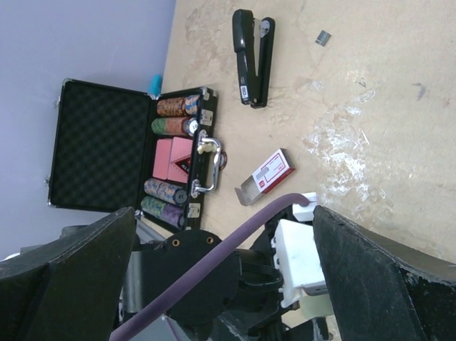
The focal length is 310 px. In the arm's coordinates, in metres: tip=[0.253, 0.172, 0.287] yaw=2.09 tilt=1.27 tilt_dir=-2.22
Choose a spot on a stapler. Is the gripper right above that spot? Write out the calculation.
Stapler: pixel (253, 30)
Where the gripper would land: (431, 244)
Gap right in the image ≈ -0.183 m
Gap up in the image ≈ 0.347 m
Image right, in the arm's axes = (cos(yaw), sin(yaw)) = (cos(2.09), sin(2.09)) = (-0.496, 0.868)
Image up, in the arm's axes = (-sin(yaw), cos(yaw)) = (-0.868, -0.496)
Move = gap right × image right + gap up × image up = -0.183 × (-0.496, 0.868) + 0.347 × (-0.868, -0.496) = (-0.210, -0.331) m
New position = tip + move = (0.253, 0.172) + (-0.210, -0.331) = (0.043, -0.159) m
Distance to move = √((-0.210)² + (-0.331)²) = 0.392 m
Lined up (within 0.02 m)? 0.392 ≥ 0.02, so no
